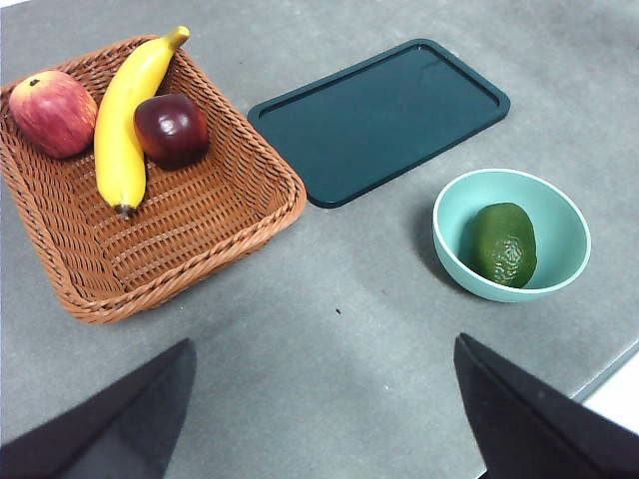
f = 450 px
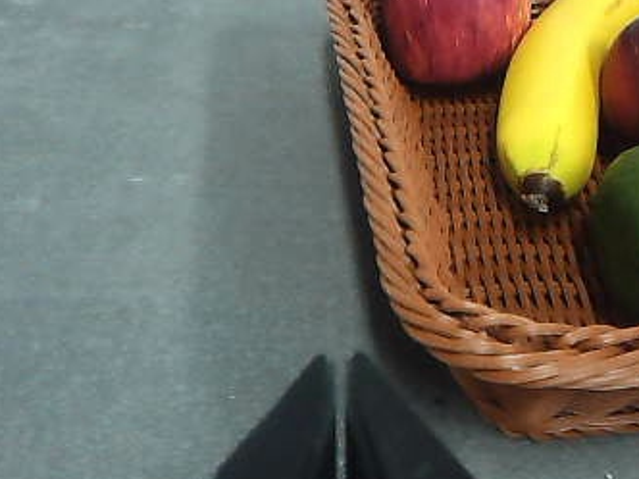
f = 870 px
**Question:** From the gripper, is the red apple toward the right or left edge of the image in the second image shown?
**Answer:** Right.

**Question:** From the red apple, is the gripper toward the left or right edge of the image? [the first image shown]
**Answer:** Right.

